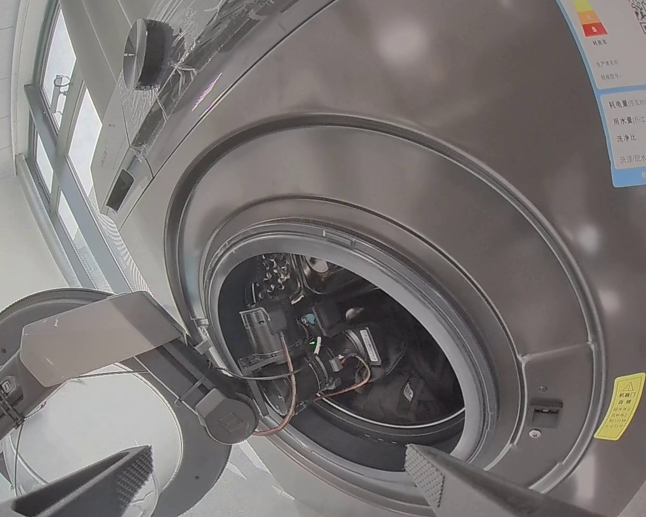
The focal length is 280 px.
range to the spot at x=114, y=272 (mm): 2007
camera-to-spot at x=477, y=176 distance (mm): 118
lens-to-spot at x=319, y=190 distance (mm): 168
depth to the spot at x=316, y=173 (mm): 163
